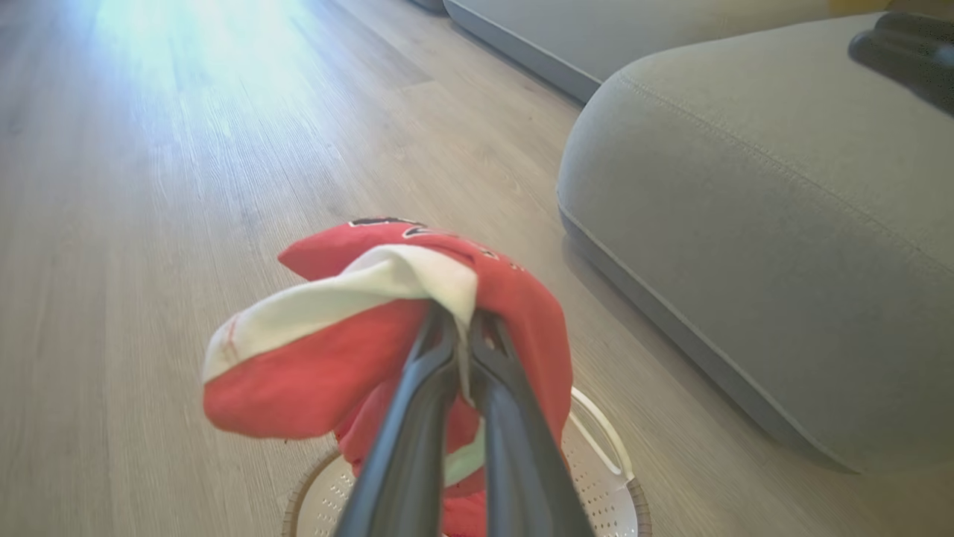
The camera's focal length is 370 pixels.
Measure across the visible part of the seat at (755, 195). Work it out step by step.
Physical size ≈ 53.2 cm
Edge pixels: (755, 33), (755, 422)
Size in pixels = 422 − 33 = 389 px
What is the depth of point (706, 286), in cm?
44.2
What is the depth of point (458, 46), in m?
1.360
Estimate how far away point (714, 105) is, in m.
0.406
